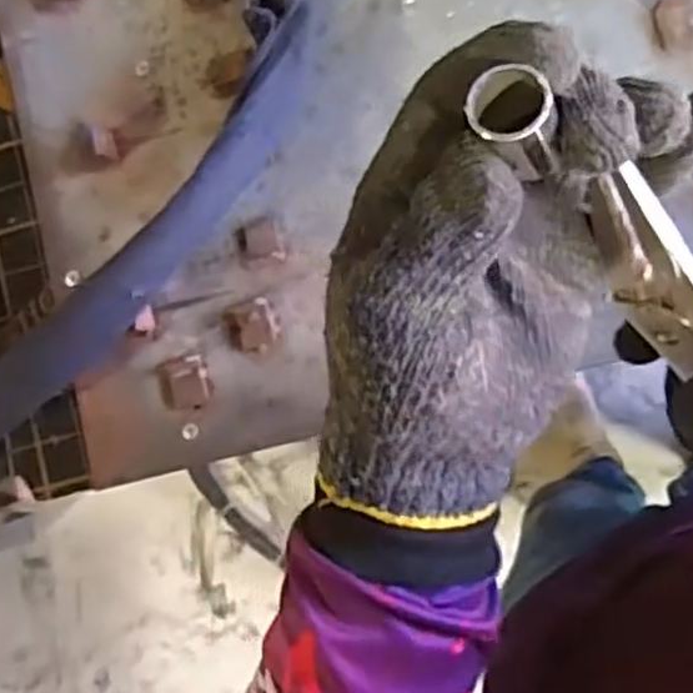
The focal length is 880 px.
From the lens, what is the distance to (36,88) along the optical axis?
0.51 meters

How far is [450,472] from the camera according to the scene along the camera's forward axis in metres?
0.29

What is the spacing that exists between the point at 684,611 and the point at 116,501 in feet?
3.59

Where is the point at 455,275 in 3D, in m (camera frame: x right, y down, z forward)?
(0.031, -0.021, 0.245)

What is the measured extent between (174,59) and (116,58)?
0.03 meters

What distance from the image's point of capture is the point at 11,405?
0.47 metres

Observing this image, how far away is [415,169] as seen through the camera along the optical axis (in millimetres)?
258

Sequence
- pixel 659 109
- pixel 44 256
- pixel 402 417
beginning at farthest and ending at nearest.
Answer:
pixel 44 256
pixel 402 417
pixel 659 109

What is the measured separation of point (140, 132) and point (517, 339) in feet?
1.02

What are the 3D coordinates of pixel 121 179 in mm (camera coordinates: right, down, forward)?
(-130, -98, 506)

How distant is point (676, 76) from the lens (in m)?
0.45

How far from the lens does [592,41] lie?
45.6cm

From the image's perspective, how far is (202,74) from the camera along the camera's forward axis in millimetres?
498

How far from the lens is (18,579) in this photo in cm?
142.8

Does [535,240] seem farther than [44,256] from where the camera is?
No

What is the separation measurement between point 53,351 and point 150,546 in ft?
3.08

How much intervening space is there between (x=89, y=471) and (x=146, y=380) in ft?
0.20

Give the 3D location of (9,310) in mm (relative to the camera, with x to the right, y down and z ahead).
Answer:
(-195, -23, 519)

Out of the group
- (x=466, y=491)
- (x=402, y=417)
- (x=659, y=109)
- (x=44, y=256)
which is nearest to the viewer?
(x=659, y=109)

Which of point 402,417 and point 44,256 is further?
point 44,256

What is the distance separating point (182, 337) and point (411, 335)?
0.908 ft

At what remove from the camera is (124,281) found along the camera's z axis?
454 millimetres

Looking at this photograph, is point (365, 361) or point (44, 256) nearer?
point (365, 361)
